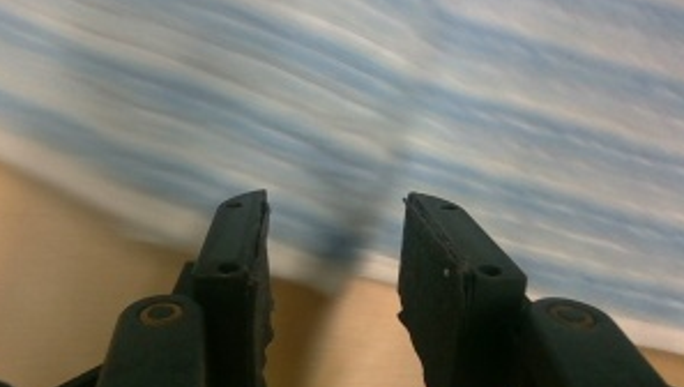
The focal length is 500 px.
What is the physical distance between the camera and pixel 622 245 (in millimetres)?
152

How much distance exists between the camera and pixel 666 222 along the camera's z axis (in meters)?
0.15

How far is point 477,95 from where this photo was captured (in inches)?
5.65

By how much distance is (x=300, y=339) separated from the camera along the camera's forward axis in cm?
13.7

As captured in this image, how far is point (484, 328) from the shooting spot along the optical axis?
0.08m

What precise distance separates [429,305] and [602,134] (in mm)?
90

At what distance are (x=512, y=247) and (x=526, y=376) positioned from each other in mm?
77

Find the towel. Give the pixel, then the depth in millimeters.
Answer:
[494,81], 144 millimeters

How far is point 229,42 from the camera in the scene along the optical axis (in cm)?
13.3

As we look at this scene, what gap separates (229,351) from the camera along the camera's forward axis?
2.94 inches

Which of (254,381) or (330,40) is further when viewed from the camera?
(330,40)

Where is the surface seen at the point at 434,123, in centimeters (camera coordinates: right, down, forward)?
(2.5, -1.9, 14.2)

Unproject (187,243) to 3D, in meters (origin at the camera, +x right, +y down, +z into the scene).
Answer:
(-0.042, 0.013, 0.132)

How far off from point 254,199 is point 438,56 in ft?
0.23

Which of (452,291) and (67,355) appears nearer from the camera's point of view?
(452,291)

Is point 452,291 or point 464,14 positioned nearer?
point 452,291

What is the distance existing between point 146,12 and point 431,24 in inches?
3.01

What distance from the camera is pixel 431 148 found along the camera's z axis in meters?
0.14
